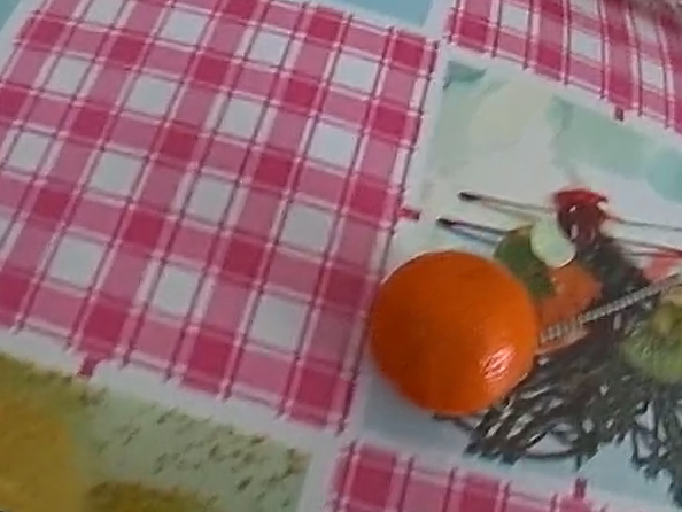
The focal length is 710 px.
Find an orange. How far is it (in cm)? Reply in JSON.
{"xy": [451, 323], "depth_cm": 14.1}
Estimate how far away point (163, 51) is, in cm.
19.2
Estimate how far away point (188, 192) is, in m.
0.178
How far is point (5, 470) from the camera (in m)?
0.150
